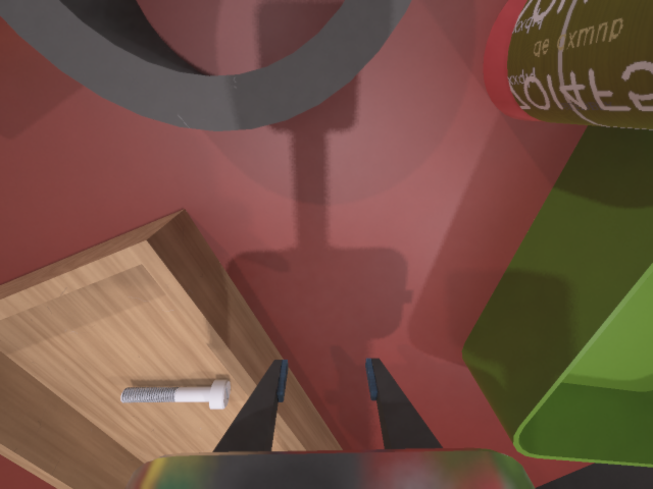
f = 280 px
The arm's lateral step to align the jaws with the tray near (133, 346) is 10.6 centimetres left.
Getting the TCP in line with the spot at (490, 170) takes 7.3 centimetres right and 6.9 centimetres up.
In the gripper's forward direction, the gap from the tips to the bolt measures 2.7 centimetres.
